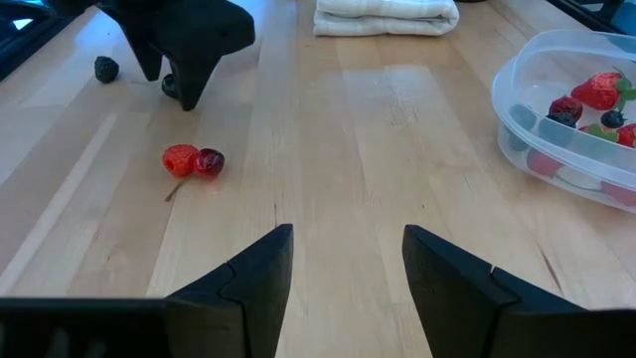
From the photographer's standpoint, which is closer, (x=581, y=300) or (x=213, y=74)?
(x=581, y=300)

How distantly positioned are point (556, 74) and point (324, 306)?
0.32 metres

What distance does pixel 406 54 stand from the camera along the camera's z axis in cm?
37.1

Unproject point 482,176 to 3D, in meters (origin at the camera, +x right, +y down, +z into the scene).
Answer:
(0.121, -0.005, 0.239)

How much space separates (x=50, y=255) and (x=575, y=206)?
34.8 centimetres

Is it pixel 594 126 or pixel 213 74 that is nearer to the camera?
pixel 594 126

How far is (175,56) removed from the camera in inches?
9.64

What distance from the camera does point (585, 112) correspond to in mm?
277

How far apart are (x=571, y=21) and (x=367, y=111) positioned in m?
0.35

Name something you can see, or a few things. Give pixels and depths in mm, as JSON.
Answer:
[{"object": "red cherry", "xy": [211, 163], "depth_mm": 235}]

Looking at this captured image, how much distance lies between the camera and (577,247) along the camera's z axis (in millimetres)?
197

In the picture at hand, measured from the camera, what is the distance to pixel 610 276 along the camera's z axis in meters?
0.18

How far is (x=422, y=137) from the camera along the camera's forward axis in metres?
0.27

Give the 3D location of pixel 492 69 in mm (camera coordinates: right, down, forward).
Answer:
(185, -123, 345)

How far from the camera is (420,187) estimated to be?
23.3cm

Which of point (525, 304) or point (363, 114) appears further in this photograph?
point (363, 114)

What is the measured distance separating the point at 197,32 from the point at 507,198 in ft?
0.84

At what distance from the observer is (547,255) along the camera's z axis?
0.636 ft
